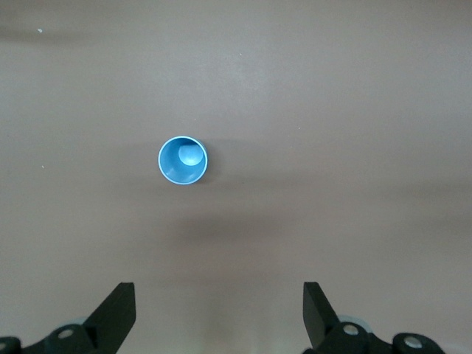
**Question:** Vertical misalignment, gripper frame, to the blue cup: how much and which way in m?
**Answer:** Up 0.066 m

**Question:** How far is the blue cup beyond where the jaws currently end, along the gripper axis in m?
**Answer:** 0.398 m

**Question:** Give me the side offset to the blue cup, measured from the fingertips. [m]
**Answer:** Left 0.099 m

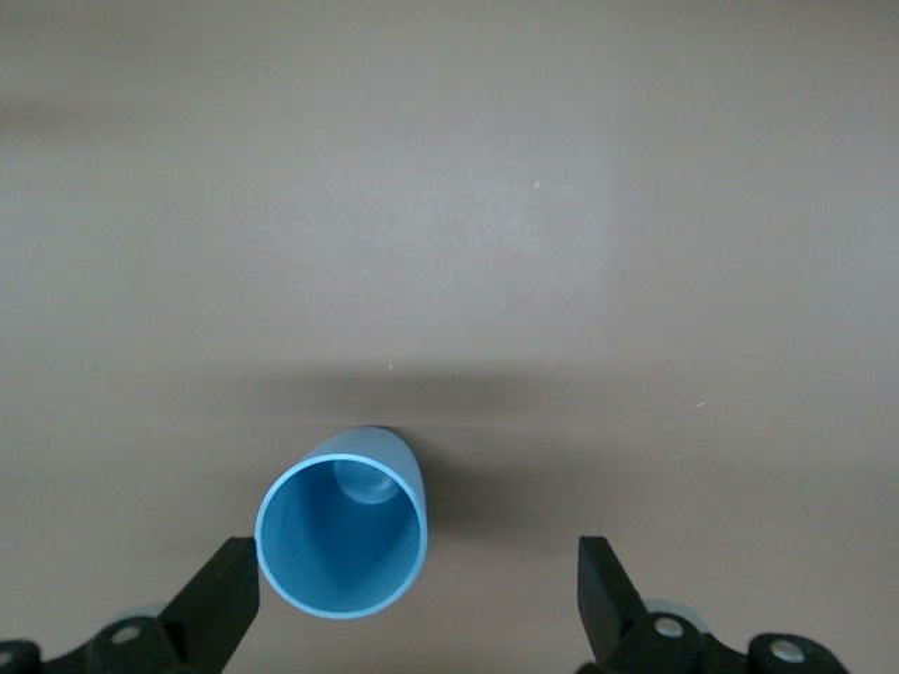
**Question:** How far is the blue cup beyond where the jaws currently end, along the gripper axis in m?
**Answer:** 0.165 m

**Question:** Give me the side offset to the blue cup, measured from the fingertips. [m]
**Answer:** Left 0.059 m

